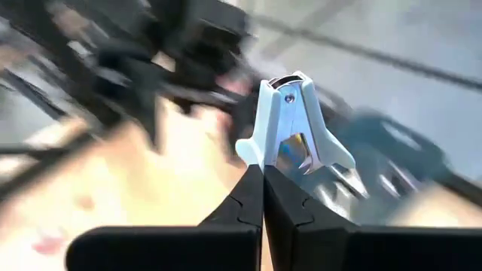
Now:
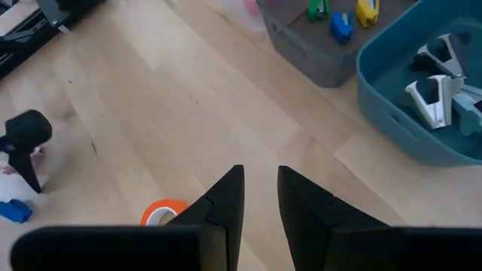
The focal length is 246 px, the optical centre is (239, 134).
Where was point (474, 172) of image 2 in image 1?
hidden
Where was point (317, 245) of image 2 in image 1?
on the gripper
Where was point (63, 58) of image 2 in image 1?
[94, 159]
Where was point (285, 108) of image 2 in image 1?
hidden
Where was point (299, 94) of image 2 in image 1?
hidden
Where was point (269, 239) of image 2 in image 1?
out of view
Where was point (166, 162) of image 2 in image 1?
hidden
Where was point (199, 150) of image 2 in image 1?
hidden
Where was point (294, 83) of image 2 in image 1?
hidden
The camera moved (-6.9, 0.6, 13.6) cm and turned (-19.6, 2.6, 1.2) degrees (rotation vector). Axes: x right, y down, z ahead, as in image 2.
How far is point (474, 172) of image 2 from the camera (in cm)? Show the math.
In image 1: hidden, so can't triangulate
Depth ≈ 24.4 cm
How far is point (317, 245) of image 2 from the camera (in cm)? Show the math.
In image 1: it moves with the camera, so can't triangulate
Depth ≈ 6.7 cm
